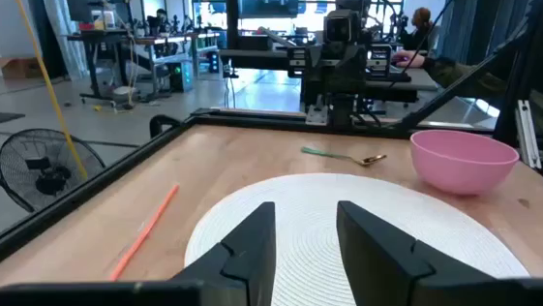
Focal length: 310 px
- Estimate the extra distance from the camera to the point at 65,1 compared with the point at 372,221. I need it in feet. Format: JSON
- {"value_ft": 13.9}
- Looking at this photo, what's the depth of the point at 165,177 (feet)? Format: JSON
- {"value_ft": 1.7}
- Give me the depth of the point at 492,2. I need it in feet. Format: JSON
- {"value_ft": 12.3}
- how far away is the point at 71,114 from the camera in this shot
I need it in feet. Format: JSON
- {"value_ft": 13.2}
